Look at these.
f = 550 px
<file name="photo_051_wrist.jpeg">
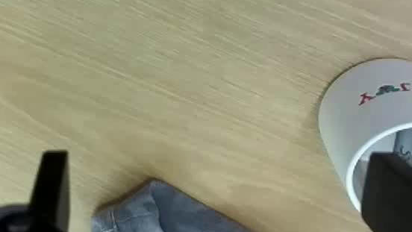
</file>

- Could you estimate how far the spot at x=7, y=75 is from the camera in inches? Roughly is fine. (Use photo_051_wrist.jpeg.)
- Approximately 19 in.
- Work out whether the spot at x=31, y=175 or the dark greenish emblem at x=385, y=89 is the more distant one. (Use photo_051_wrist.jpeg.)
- The spot at x=31, y=175.
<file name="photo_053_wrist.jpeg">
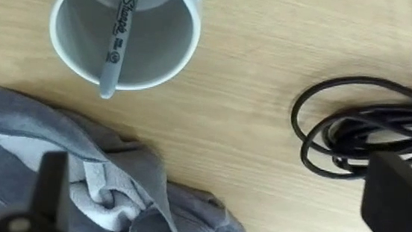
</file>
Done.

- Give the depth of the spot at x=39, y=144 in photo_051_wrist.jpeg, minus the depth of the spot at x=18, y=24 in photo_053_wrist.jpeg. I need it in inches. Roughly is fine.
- 3 in.
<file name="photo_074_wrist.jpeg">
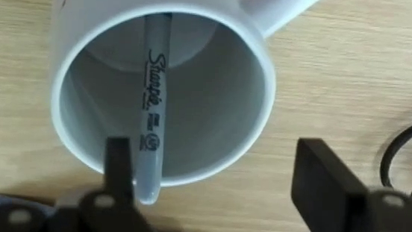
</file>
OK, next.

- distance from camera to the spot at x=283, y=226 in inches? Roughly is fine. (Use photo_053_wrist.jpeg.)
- Approximately 24 in.
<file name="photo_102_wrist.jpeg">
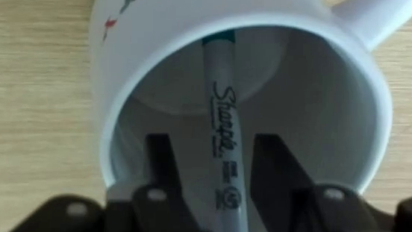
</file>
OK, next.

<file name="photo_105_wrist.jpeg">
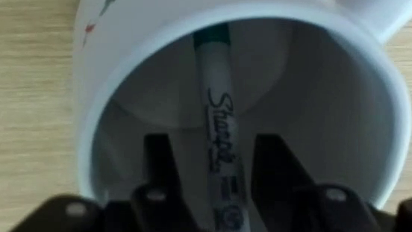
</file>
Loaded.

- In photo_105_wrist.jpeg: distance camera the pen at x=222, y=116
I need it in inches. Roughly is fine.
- Approximately 7 in.
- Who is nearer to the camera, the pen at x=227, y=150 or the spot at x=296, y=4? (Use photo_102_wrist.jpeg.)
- The spot at x=296, y=4.
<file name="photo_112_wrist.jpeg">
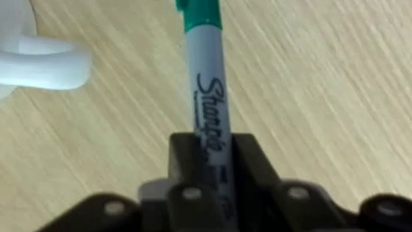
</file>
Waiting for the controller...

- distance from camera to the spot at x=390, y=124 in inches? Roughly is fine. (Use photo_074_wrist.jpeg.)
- Approximately 15 in.
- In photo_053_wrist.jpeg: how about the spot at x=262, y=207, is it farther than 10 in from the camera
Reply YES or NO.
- YES.
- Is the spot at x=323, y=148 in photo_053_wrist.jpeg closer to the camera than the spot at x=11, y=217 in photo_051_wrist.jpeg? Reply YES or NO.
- NO.
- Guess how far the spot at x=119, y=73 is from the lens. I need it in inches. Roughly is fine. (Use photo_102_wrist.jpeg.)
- Approximately 6 in.
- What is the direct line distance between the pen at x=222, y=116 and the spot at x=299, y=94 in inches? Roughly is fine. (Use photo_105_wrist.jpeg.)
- Approximately 2 in.
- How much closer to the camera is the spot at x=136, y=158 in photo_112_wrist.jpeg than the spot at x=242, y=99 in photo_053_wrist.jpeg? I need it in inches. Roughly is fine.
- 5 in.
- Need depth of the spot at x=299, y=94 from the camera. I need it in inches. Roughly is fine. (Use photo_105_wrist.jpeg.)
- Approximately 9 in.
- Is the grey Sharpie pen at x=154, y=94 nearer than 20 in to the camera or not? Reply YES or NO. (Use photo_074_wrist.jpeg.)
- YES.
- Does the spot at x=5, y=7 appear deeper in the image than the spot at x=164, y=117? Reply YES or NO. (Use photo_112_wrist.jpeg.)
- NO.
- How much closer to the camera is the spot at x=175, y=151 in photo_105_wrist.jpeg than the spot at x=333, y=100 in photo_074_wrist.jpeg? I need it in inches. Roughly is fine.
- 5 in.
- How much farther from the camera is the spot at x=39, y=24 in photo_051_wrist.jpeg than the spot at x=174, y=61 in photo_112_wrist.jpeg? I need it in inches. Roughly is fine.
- 4 in.
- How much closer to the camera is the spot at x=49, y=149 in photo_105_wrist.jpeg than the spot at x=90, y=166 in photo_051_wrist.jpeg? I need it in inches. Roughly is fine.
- 10 in.
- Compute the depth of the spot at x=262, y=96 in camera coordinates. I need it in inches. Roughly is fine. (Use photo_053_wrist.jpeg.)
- Approximately 19 in.
